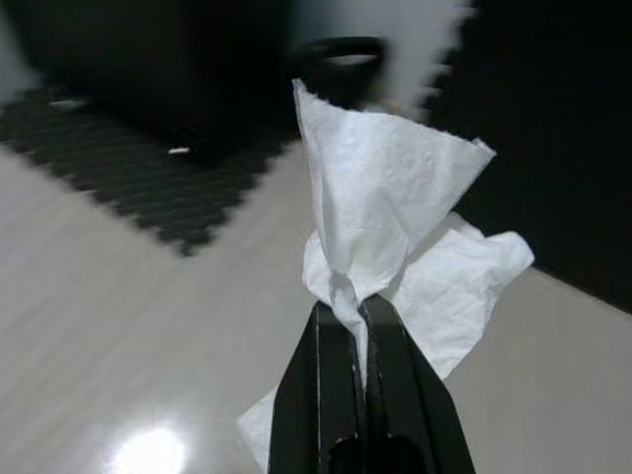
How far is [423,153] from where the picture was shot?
0.344ft

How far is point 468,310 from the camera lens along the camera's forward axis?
122 mm

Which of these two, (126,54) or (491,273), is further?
(126,54)

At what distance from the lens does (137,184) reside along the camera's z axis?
93.2cm

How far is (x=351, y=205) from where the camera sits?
0.099 m

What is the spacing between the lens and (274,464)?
64mm

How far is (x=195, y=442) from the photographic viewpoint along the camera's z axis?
74.3cm

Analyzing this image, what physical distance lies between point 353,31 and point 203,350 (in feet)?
2.335

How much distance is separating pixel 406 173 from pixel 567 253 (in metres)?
0.913

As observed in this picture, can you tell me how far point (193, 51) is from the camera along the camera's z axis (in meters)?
0.781

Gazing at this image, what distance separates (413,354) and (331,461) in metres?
0.026

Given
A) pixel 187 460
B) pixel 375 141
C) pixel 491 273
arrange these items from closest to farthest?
pixel 375 141, pixel 491 273, pixel 187 460

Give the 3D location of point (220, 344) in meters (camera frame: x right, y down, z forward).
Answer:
(-0.174, 0.198, 0.816)

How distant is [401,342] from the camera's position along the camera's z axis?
0.082 metres

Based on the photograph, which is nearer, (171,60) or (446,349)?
(446,349)

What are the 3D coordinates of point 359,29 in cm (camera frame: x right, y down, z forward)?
(9.2, -43.1, 92.5)

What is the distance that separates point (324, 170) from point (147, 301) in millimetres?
822
